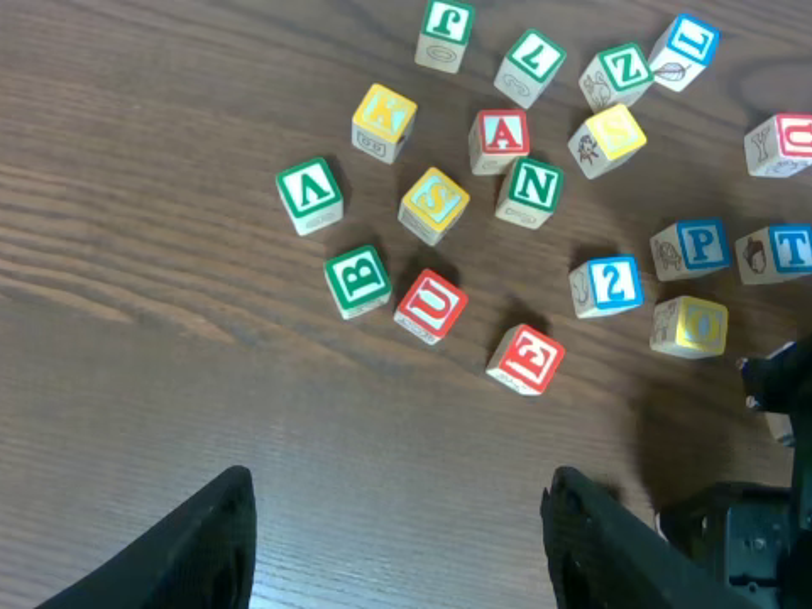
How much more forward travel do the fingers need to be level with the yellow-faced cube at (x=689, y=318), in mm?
approx. 212 millimeters

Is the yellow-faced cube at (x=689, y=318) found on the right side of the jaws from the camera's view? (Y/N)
Y

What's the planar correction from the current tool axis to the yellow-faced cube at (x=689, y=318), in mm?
171 millimeters to the right / 75 millimeters down

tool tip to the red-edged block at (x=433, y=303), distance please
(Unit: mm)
approx. 216 millimeters

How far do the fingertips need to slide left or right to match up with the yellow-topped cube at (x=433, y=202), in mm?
23 millimeters to the right

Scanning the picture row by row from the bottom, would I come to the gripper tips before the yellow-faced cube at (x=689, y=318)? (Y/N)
Y

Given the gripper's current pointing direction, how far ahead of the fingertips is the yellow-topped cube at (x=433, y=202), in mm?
approx. 242 millimeters

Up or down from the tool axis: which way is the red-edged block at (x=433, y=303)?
down

